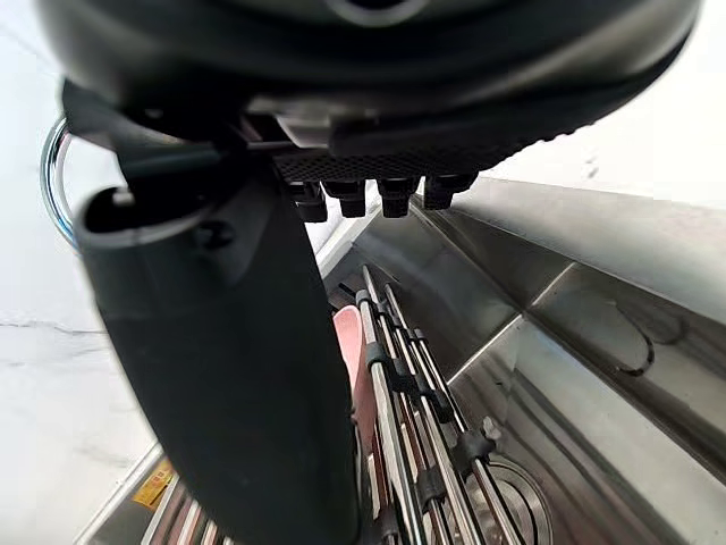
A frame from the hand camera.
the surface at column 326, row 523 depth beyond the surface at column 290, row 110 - 0.9 in
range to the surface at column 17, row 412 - 20.5 in
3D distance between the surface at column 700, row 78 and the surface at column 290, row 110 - 6.5 in
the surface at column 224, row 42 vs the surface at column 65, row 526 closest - the surface at column 224, row 42
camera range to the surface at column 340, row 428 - 2.8 in
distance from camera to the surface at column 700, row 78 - 4.9 in
